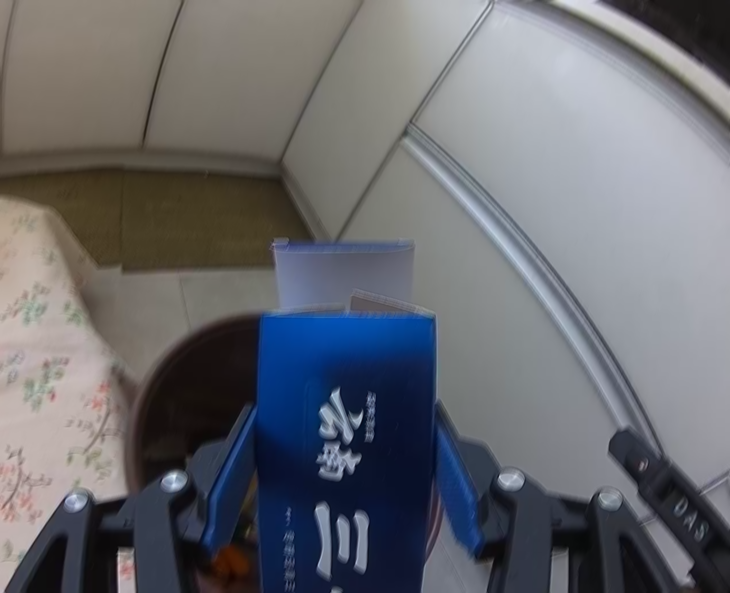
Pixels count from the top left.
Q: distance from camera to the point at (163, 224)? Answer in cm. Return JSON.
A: {"value_cm": 70.7}
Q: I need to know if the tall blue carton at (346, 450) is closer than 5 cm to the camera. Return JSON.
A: {"value": false}
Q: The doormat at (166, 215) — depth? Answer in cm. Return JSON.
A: {"value_cm": 73.0}
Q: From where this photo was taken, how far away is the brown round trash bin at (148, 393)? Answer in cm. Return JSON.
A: {"value_cm": 20.9}
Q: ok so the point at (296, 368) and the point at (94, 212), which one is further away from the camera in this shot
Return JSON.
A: {"value": "point at (94, 212)"}
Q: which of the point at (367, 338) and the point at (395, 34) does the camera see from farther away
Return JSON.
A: {"value": "point at (395, 34)"}
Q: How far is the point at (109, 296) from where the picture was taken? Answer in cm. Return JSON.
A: {"value_cm": 52.9}
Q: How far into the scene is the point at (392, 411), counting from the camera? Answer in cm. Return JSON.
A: {"value_cm": 10.2}
